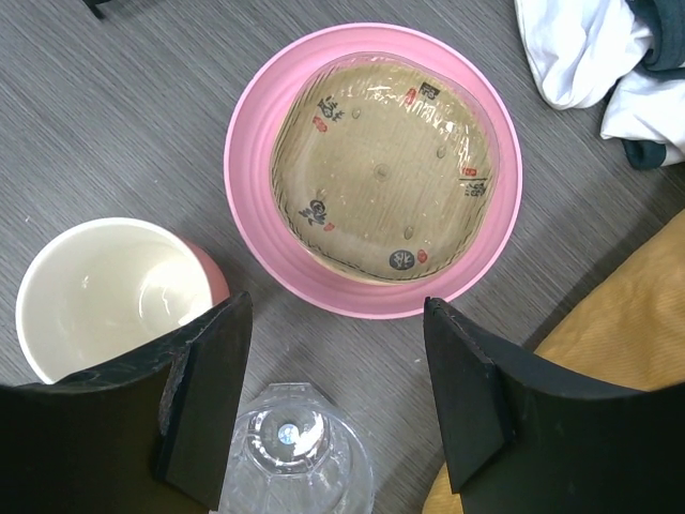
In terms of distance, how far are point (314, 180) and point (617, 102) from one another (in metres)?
0.232

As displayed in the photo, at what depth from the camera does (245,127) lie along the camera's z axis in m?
0.269

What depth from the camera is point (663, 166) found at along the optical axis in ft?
1.077

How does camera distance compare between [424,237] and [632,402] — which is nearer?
[632,402]

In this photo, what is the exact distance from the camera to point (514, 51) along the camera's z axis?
321 mm

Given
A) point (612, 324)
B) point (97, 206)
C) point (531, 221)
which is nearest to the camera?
point (612, 324)

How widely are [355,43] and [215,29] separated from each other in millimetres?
103

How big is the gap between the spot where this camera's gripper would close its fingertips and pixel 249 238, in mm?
128

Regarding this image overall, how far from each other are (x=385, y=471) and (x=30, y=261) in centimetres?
27.6

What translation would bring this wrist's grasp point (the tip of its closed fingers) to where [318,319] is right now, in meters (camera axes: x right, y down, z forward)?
(-0.015, 0.026, 0.141)

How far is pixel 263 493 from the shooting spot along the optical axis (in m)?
0.277

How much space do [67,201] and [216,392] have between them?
0.785 feet

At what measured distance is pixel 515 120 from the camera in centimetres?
31.8

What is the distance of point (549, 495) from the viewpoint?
2.55 inches

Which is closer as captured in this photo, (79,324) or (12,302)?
(79,324)

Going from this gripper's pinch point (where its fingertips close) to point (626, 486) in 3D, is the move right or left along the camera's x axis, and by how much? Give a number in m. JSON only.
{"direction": "right", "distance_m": 0.036}

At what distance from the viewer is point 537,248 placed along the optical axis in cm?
31.2

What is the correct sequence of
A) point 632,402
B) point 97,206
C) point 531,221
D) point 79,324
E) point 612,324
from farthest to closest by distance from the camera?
1. point 531,221
2. point 97,206
3. point 612,324
4. point 79,324
5. point 632,402

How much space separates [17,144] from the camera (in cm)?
27.7

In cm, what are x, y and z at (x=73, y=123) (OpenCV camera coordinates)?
(-18.4, -9.0, 28.2)

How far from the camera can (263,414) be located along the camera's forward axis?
281 mm

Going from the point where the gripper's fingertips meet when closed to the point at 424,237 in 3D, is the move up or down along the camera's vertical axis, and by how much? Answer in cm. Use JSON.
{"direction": "up", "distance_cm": 3.1}

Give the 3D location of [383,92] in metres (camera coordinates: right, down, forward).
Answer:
(0.027, -0.113, 0.290)

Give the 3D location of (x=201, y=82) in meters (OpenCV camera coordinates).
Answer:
(-0.100, -0.122, 0.293)

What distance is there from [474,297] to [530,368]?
0.229 meters

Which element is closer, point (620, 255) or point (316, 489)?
point (316, 489)

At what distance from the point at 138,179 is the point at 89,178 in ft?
0.105
